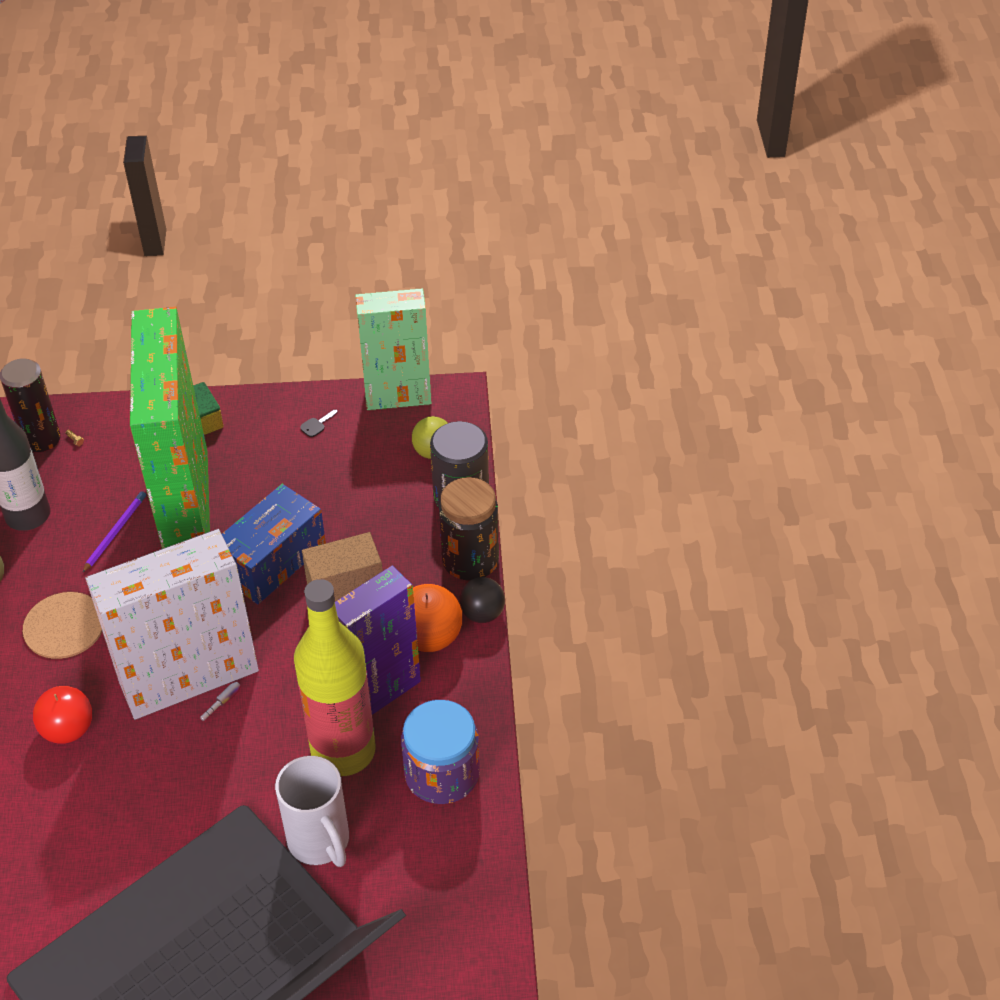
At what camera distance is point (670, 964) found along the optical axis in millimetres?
2683

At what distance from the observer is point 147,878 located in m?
1.809

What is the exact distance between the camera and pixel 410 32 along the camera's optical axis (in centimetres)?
443.9

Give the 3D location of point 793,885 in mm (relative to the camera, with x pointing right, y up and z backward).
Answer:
(494, -649, -2773)

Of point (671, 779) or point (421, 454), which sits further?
point (671, 779)

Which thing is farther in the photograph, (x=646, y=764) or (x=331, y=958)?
(x=646, y=764)

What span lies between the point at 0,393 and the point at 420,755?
6.787 feet

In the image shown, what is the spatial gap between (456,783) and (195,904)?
12.30 inches

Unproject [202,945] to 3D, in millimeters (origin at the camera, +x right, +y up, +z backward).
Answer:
(-317, -475, -1757)

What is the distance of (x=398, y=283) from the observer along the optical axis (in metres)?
3.776

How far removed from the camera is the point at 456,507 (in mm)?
2007

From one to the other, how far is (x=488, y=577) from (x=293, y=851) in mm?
449

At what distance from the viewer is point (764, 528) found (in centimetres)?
328.6

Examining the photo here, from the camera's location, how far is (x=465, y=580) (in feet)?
6.864

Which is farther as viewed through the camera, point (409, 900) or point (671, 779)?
point (671, 779)

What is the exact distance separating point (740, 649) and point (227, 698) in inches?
53.92

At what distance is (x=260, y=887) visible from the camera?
179.9 centimetres
